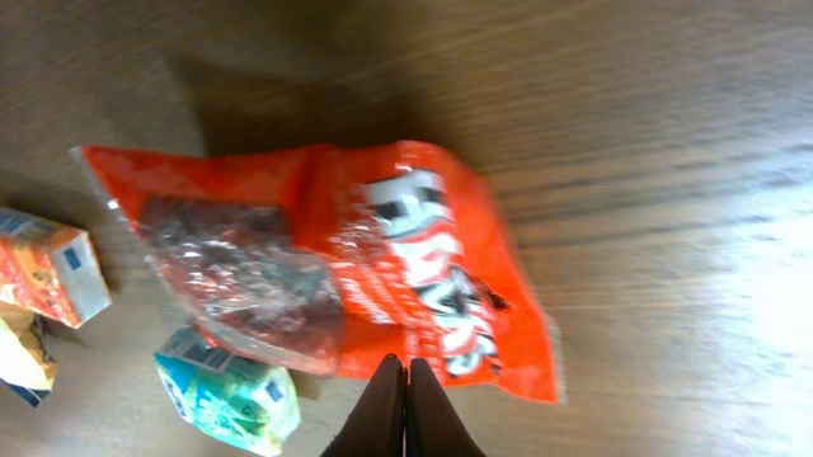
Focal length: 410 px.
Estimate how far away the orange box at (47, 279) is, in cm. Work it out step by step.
Physical size ~ 5.2 cm
Endpoints: (38, 312), (64, 225)
Size in the image = sqrt((64 - 38)**2 + (312 - 225)**2) = 91 px
Distance from the camera = focal length * physical size / size in the image = 410 * 5.2 / 91 = 23.4 cm
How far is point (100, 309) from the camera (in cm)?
24.1
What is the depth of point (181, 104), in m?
0.159
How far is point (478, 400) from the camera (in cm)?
18.6
